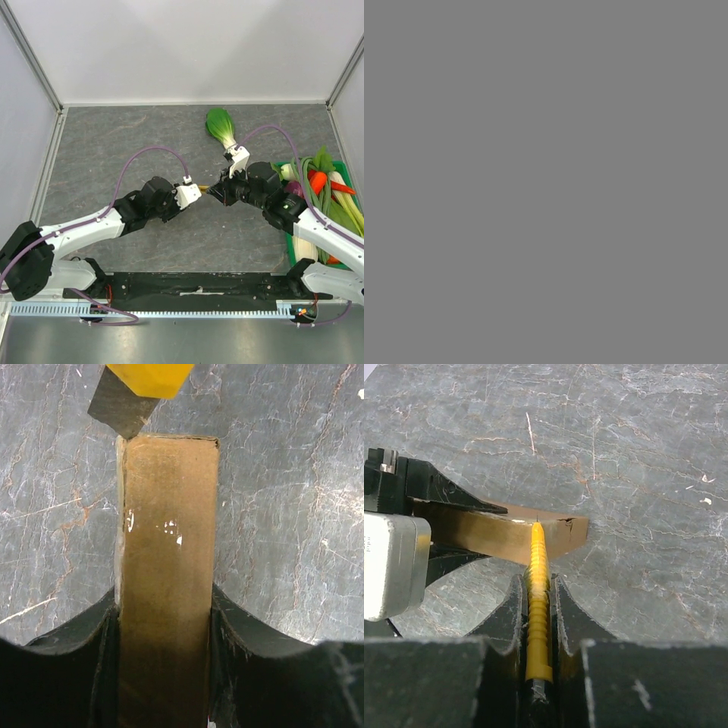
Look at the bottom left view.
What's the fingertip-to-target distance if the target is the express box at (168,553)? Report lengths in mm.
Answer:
55 millimeters
